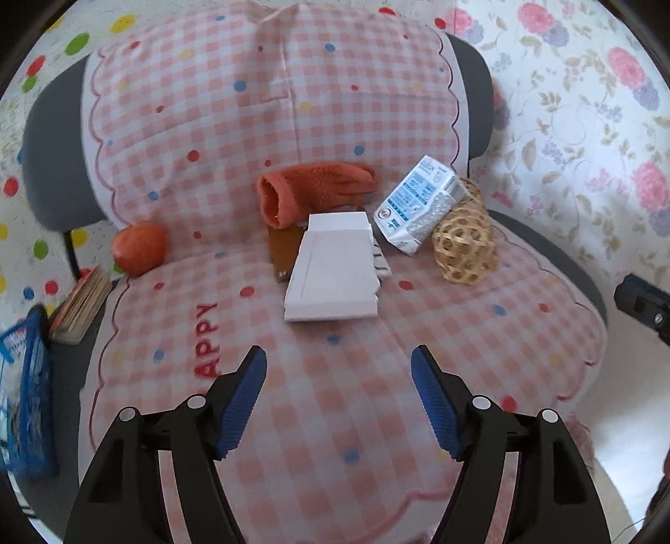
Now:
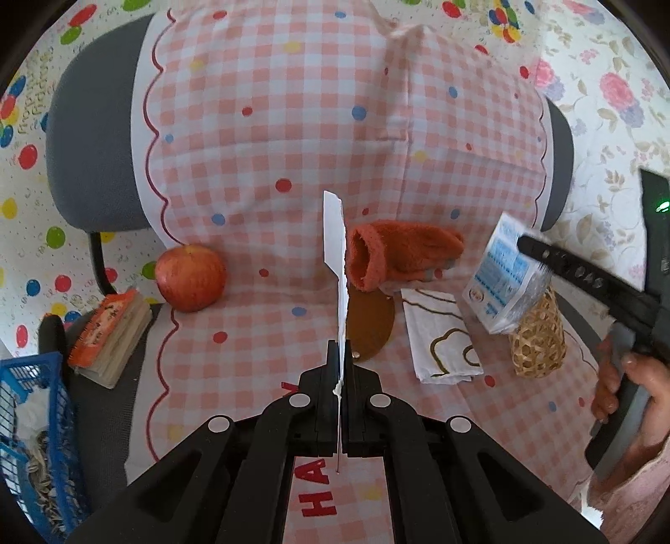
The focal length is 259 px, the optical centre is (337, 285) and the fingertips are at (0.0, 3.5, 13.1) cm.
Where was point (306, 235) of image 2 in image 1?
[220, 192]
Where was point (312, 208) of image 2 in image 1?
[218, 168]
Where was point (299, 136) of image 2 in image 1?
[198, 115]
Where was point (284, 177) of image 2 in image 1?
[193, 149]
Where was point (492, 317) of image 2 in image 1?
[393, 229]
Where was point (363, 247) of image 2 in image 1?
[271, 190]
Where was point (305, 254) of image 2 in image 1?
[224, 208]
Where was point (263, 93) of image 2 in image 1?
[169, 93]
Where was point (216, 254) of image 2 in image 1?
[158, 227]
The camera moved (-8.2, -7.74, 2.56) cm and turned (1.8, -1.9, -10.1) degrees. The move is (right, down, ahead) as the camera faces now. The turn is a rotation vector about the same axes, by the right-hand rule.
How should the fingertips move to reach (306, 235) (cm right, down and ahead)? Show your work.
Match in image 1: (220, 192)
Lens distortion: too large to triangulate
Depth by eye ≈ 27.0 cm
Right of the camera = (x - centre x) · depth / focal length = (306 - 337) · 27.0 / 259 = -3.2 cm
Down from the camera = (y - centre y) · depth / focal length = (235 - 285) · 27.0 / 259 = -5.2 cm
Offset = (right, down, depth) - fingertips = (-3.2, -5.2, 27.0) - (0.0, 3.5, 13.1) = (-3.2, -8.7, 13.9) cm
Would the fingertips close on that exact spot? no
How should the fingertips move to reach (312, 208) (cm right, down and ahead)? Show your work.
Match in image 1: (218, 168)
Lens distortion: too large to triangulate
Depth by eye ≈ 25.0 cm
Right of the camera ≈ -2.5 cm
Down from the camera ≈ -7.7 cm
Offset = (right, down, depth) - fingertips = (-2.5, -7.7, 25.0) - (0.0, 3.5, 13.1) = (-2.5, -11.2, 11.9) cm
Would the fingertips close on that exact spot? no
